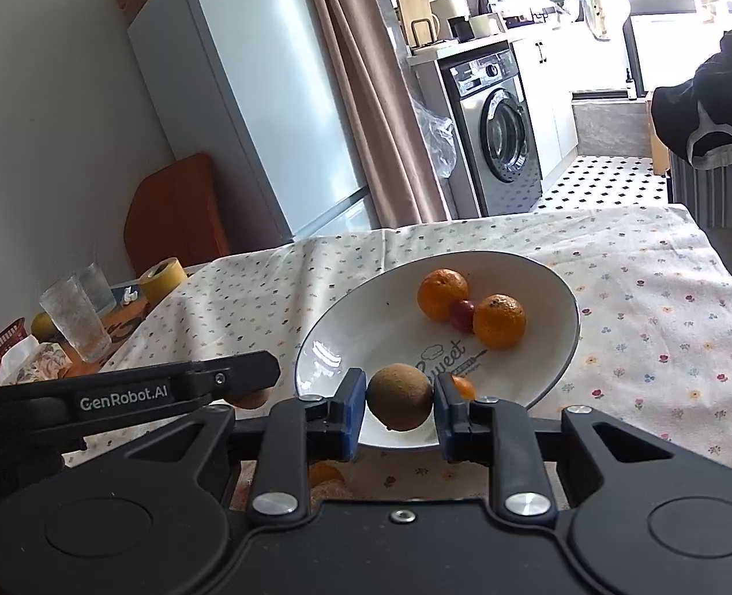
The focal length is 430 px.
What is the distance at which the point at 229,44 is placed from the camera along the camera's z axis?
0.915 m

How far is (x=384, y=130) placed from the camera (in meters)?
1.230

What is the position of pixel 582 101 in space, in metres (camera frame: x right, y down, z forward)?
(1.336, -1.215, 2.229)

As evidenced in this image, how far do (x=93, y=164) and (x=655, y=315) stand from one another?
1.518 m

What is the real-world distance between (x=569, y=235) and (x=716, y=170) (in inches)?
32.49

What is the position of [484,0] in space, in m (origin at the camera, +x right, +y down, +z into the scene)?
(0.733, -1.914, 2.217)

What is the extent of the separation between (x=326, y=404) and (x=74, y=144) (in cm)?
148.0

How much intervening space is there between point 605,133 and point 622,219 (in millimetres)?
2383

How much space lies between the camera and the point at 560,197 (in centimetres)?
207.5

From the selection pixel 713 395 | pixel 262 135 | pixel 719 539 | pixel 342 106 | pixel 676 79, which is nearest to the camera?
pixel 719 539

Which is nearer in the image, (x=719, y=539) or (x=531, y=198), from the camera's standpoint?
(x=719, y=539)

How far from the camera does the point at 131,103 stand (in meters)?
1.216

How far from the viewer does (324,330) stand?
1.162ft

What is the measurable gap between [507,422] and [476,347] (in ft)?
0.776

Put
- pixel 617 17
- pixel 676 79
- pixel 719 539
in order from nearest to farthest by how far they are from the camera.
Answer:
pixel 719 539 < pixel 617 17 < pixel 676 79

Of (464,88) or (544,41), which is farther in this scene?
(544,41)

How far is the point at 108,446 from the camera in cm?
36.8

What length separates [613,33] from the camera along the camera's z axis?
4.803 ft

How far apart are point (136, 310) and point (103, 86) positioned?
991mm

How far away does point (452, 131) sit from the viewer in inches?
61.46

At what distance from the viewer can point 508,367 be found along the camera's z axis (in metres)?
0.285

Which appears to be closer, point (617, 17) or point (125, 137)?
point (125, 137)

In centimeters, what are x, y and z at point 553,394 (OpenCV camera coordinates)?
(12.0, 6.4, 25.5)
